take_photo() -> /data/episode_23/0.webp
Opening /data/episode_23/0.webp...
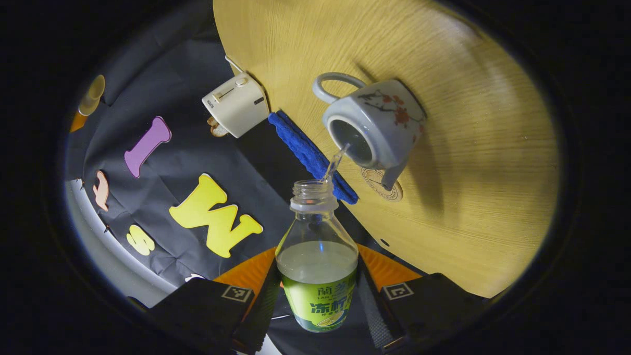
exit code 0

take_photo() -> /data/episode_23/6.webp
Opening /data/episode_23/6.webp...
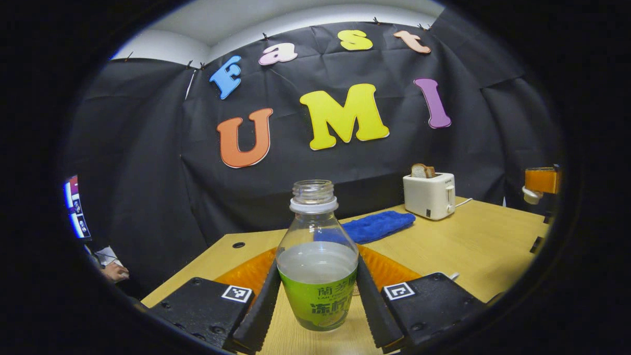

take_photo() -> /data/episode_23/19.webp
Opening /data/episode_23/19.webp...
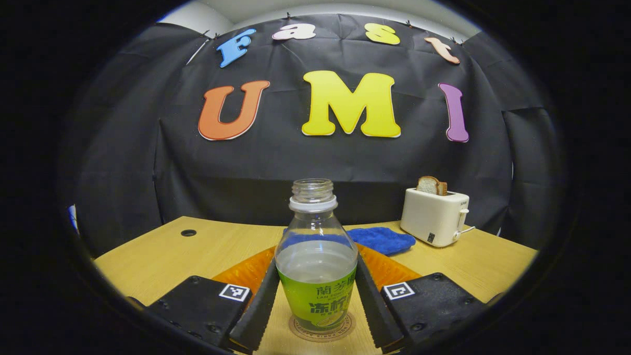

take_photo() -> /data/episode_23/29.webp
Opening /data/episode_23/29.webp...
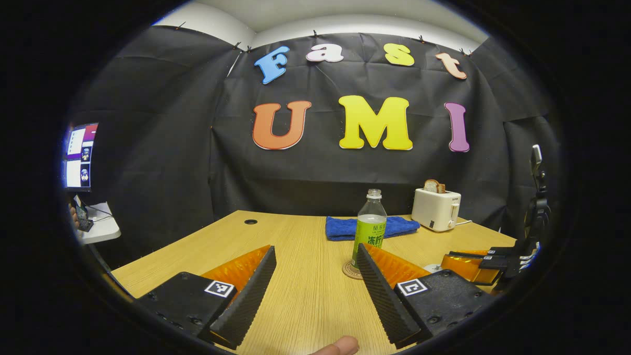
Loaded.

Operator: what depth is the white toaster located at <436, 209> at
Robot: 46.3 cm
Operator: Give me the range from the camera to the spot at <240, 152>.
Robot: 74.5 cm
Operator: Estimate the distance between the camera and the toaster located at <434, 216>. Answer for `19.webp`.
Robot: 33.5 cm
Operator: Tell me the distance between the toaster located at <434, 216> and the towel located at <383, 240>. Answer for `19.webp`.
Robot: 15.4 cm
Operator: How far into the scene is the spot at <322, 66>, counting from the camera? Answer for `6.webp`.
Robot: 62.1 cm
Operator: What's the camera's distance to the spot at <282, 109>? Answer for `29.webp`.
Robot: 74.5 cm
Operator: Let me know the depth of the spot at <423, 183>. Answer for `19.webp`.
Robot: 43.5 cm
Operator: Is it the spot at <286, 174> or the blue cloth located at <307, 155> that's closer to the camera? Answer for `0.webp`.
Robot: the blue cloth located at <307, 155>
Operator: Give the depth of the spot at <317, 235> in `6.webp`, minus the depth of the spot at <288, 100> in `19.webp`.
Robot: -39.9 cm
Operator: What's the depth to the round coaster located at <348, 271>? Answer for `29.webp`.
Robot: 28.7 cm
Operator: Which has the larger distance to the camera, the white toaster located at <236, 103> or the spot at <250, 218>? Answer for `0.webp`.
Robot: the spot at <250, 218>
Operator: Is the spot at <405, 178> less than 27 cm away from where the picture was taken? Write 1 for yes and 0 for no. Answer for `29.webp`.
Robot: 0
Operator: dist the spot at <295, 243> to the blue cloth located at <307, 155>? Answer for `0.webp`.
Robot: 33.5 cm
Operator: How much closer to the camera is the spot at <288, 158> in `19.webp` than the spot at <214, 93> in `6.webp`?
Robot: 21.0 cm
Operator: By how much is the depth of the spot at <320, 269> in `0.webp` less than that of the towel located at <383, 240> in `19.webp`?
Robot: 25.4 cm
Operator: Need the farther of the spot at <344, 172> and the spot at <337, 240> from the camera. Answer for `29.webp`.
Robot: the spot at <344, 172>
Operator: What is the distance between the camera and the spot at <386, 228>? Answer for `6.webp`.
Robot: 42.7 cm
